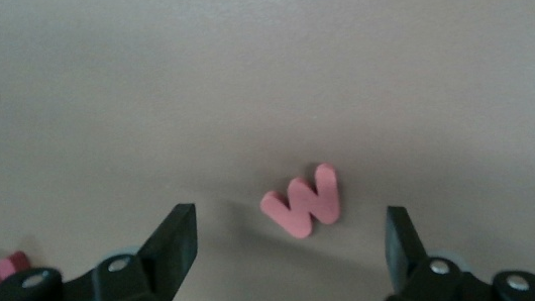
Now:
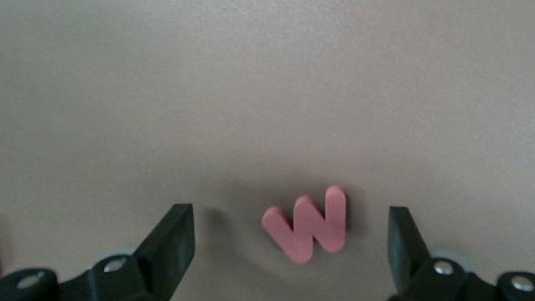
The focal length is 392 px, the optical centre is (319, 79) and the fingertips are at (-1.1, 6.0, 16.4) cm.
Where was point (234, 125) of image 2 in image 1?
[222, 123]
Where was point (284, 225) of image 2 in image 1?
[281, 207]
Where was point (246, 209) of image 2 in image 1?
[246, 195]
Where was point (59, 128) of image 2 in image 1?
[63, 151]
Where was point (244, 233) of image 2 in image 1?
[246, 217]
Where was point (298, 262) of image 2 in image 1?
[298, 237]
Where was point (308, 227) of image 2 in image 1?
[303, 205]
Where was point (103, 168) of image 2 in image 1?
[109, 180]
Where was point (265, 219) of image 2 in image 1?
[264, 203]
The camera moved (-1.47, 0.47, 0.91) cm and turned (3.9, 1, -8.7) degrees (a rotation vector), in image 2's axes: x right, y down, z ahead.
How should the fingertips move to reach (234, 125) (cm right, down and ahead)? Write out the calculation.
In image 1: (222, 123)
Lens distortion: small
Without the rotation = (222, 123) rotated by (-3.9, -1, 8.7) degrees = (206, 134)
Disparity in x = 206 - 234 = -28 px
Pixels from centre = 206 - 319 = -113 px
Depth = (focal length * move right - pixels from centre * move ahead) / disparity = (392 * (-1.47) - (-113) * 0.91) / (-28) = (-576.24 - (-102.83)) / (-28) = -473.41 / (-28) = 16.9 cm
Right of the camera = (x - centre x) * depth / focal length = (234 - 319) * 16.9 / 392 = -3.7 cm
Down from the camera = (y - centre y) * depth / focal length = (125 - 79) * 16.9 / 392 = 2.0 cm
From the fingertips = (right, down, depth) - fingertips = (-3.7, 2.0, 16.9) - (-1.1, 6.0, 16.4) = (-2.6, -4.0, 0.5) cm
Between the fingers? no
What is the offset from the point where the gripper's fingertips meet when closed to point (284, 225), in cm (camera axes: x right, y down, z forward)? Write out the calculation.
In image 1: (281, 207)
Lens distortion: small
Without the rotation = (281, 207) rotated by (-3.9, -1, 8.7) degrees = (252, 229)
Disparity in x = 252 - 284 = -32 px
Pixels from centre = 252 - 319 = -67 px
Depth = (focal length * move right - pixels from centre * move ahead) / disparity = (392 * (-1.47) - (-67) * 0.91) / (-32) = (-576.24 - (-60.97)) / (-32) = -515.27 / (-32) = 16.1 cm
Right of the camera = (x - centre x) * depth / focal length = (284 - 319) * 16.1 / 392 = -1.4 cm
Down from the camera = (y - centre y) * depth / focal length = (225 - 79) * 16.1 / 392 = 6.0 cm
From the fingertips = (right, down, depth) - fingertips = (-1.4, 6.0, 16.1) - (-1.1, 6.0, 16.4) = (-0.3, 0.0, -0.3) cm
Between the fingers? yes
